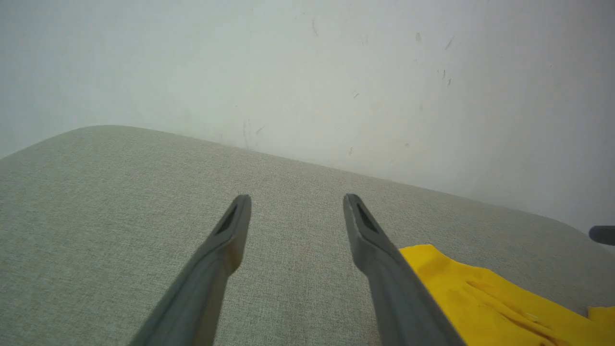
Distance from camera to the pale wall near column 307, row 71 minus distance to the spot at pixel column 320, row 182: what is it?
[a] 175 mm
[b] 123 mm
b

If I'm looking through this camera, how far away is the spot at pixel column 69, row 254?
[a] 75 mm
[b] 120 mm
[c] 304 mm
[d] 191 mm
d

How far is the spot at pixel column 525, row 167 from where the picture was taken?
[a] 1167 mm
[b] 570 mm
[c] 278 mm
[d] 2391 mm
b

Determine the additional camera distance of the spot at pixel column 473, row 263 over the spot at pixel column 391, row 278.
[a] 99 mm
[b] 212 mm
b

depth of the spot at pixel column 567, row 277
[a] 302 mm
[b] 159 mm
[c] 1088 mm
[d] 573 mm
a

depth from camera for the spot at pixel column 55, row 201
[a] 239 mm
[b] 1026 mm
[c] 495 mm
[d] 115 mm
a

